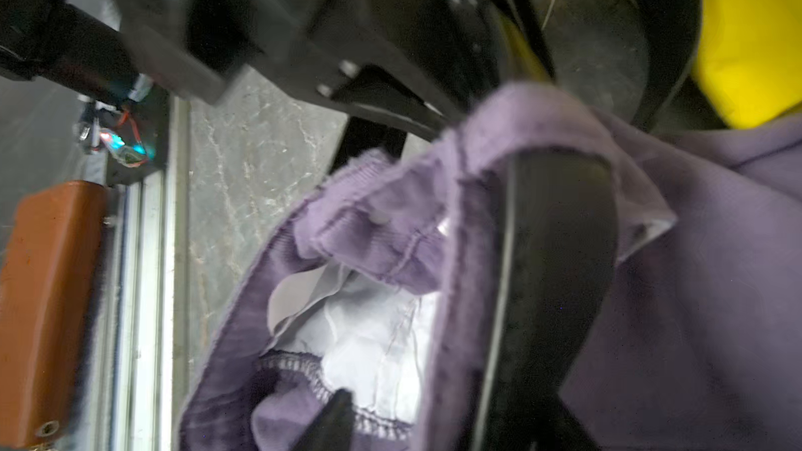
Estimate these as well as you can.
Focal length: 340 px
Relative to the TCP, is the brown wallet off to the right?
no
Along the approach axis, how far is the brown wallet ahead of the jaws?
0.139m
